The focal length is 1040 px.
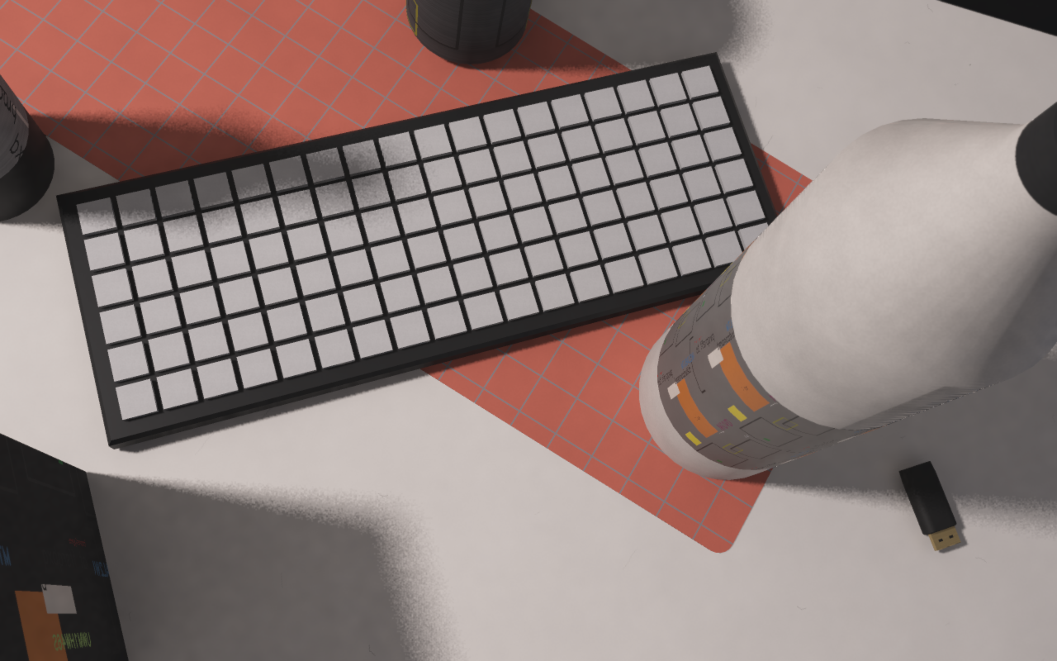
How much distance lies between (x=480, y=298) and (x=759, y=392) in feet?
0.586

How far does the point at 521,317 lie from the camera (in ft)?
1.736

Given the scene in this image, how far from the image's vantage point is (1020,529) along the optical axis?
548 millimetres

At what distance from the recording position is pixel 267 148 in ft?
1.807

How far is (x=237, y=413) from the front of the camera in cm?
50.4

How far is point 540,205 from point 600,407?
110 millimetres

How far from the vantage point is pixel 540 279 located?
1.758ft

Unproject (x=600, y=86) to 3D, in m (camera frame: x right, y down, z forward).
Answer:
(0.039, -0.133, 0.569)

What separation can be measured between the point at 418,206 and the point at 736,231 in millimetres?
169

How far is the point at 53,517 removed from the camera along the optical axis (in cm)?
42.5

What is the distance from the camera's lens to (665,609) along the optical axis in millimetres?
515

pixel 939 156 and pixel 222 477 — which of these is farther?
pixel 222 477

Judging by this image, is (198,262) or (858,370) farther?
(198,262)

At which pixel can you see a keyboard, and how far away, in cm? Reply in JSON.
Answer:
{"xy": [407, 244], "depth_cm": 53.2}

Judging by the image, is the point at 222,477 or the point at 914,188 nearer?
the point at 914,188

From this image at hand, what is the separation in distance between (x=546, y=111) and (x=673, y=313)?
0.127m

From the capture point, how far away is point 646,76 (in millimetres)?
574

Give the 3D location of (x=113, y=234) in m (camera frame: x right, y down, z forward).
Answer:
(-0.203, -0.047, 0.512)
